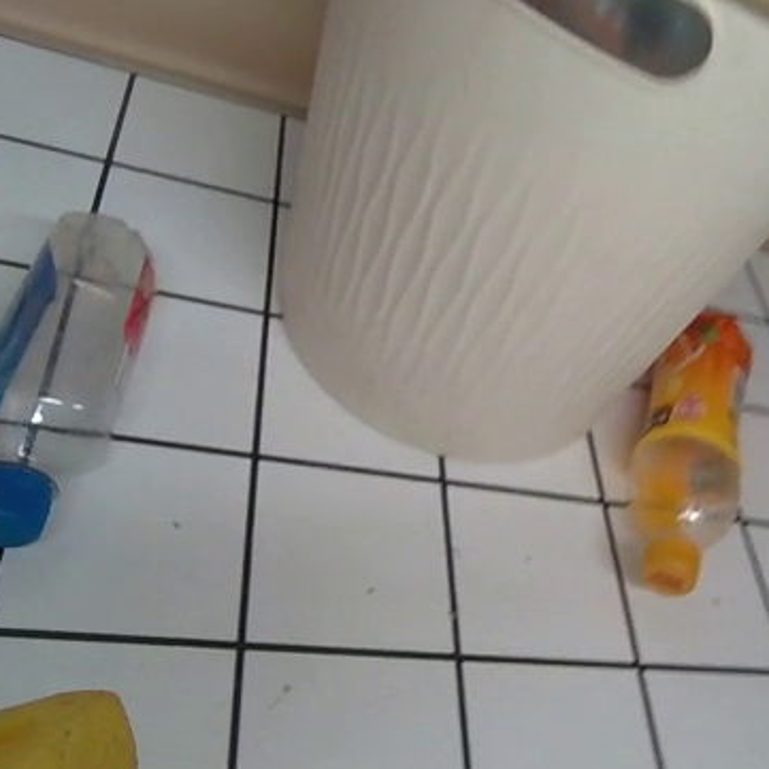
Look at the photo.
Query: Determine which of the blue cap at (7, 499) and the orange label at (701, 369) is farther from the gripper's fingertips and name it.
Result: the orange label
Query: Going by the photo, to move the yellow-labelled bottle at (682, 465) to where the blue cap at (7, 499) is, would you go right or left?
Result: left
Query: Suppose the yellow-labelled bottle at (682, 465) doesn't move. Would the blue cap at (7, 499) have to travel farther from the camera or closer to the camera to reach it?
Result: farther
